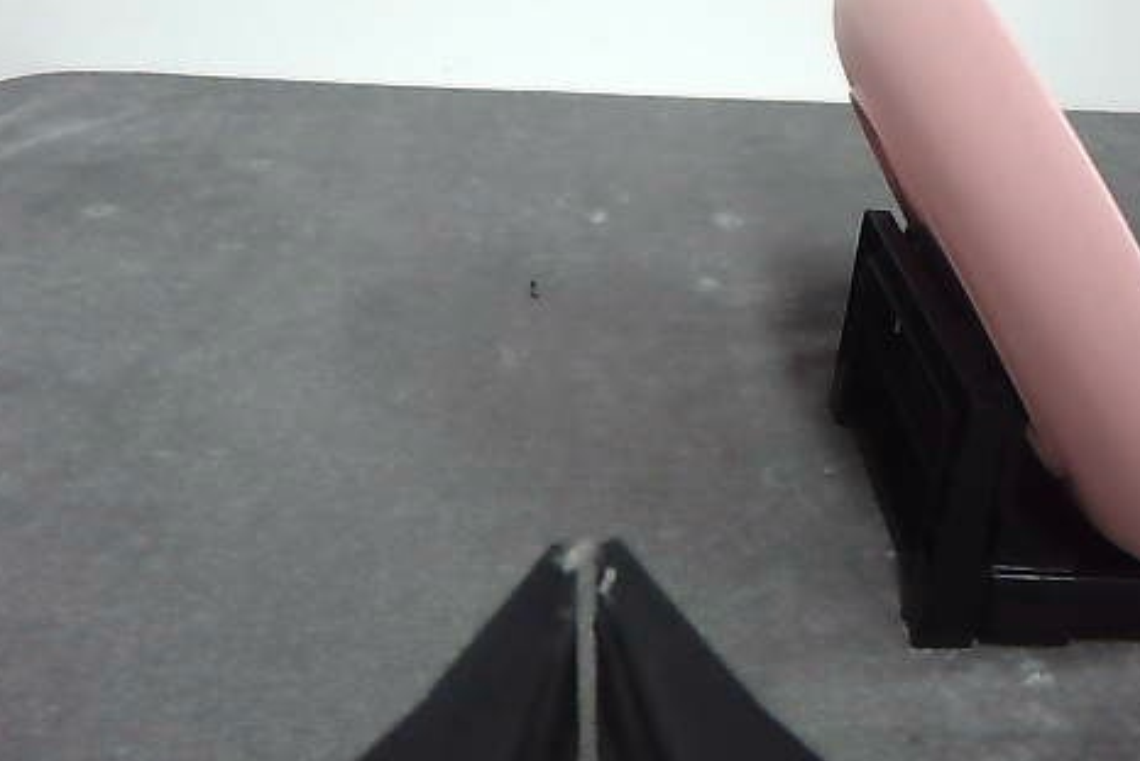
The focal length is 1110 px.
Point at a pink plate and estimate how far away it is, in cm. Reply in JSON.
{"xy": [979, 152], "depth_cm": 23.0}
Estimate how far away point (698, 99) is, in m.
0.718
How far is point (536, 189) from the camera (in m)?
0.575
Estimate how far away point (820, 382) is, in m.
0.420
